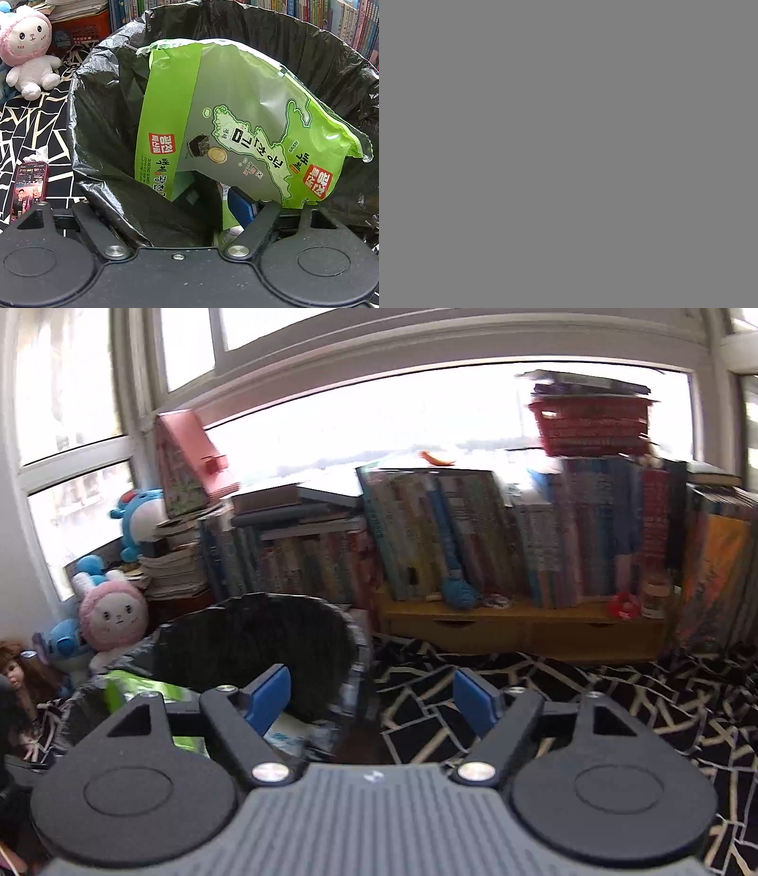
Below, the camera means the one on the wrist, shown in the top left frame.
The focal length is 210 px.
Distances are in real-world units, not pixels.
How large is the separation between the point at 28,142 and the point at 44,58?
0.254 meters

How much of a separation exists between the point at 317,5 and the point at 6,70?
84.6 cm

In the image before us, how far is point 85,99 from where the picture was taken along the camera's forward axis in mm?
119

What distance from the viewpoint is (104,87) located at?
138mm

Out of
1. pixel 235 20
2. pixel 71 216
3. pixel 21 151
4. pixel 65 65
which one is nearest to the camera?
pixel 71 216

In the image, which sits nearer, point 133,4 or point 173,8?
point 173,8

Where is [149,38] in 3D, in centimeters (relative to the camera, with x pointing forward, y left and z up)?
(18.7, 3.9, 11.6)

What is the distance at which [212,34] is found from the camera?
0.796ft

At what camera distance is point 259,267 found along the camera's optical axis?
0.177 feet

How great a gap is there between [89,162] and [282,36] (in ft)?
0.854

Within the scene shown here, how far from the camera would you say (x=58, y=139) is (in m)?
0.368

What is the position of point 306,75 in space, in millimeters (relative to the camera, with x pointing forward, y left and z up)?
(219, -148, 95)

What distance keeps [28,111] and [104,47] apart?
0.416 m

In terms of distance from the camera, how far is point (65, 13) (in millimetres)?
407

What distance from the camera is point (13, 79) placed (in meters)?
0.364

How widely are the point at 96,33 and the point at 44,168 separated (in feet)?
1.321

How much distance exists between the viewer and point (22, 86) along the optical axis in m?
0.396

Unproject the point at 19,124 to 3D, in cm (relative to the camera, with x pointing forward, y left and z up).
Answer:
(38.0, 40.8, 6.5)

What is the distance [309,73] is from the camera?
0.708ft

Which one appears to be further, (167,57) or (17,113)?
(17,113)

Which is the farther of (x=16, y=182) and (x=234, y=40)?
(x=16, y=182)

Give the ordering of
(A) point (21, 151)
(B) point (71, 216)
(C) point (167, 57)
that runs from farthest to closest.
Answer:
(A) point (21, 151) > (C) point (167, 57) > (B) point (71, 216)
